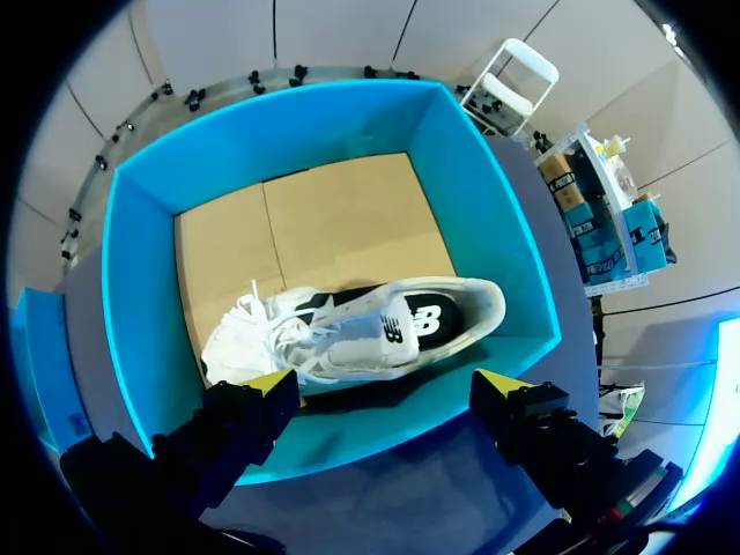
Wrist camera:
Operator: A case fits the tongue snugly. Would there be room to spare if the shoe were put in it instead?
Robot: No
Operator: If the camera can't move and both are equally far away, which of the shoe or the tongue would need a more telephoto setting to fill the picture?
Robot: The tongue
